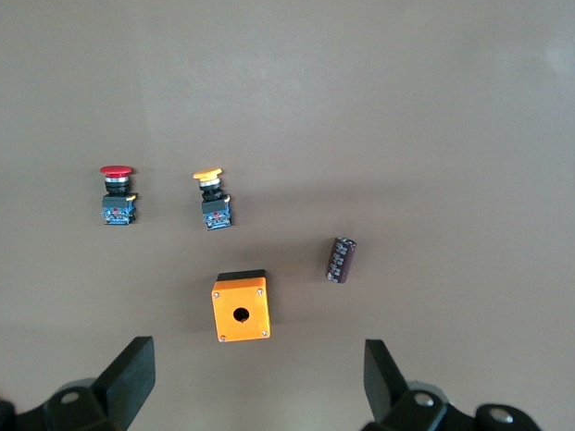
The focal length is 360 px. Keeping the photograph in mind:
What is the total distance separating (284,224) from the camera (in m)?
0.522

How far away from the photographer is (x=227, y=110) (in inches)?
18.91

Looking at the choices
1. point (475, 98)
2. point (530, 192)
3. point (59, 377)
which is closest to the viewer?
point (475, 98)

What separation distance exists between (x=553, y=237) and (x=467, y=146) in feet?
0.674

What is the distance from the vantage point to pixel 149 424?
0.595m

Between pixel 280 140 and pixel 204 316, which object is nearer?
pixel 280 140

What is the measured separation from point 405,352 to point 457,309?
4.34 inches

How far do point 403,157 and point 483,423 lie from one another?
0.448 m

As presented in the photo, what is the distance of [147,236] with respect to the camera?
51.8 centimetres

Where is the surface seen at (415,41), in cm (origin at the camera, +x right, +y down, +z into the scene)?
(16.8, -23.0, 47.0)

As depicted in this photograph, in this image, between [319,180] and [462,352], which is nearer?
[319,180]

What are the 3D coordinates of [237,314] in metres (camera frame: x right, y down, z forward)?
(-0.069, 0.137, 0.496)

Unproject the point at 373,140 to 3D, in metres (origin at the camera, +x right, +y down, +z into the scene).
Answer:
(0.120, -0.105, 0.498)

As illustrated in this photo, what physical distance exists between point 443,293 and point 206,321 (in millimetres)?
373

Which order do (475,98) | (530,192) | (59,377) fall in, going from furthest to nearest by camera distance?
(59,377) → (530,192) → (475,98)

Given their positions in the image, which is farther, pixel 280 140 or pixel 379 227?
pixel 379 227

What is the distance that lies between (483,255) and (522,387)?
0.861ft

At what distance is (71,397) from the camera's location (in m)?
0.106

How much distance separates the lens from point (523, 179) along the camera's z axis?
522 mm

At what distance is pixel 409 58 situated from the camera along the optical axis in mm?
475

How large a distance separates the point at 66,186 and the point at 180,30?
0.263 meters

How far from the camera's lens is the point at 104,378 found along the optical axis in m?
0.116

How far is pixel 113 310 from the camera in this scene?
54.3 centimetres
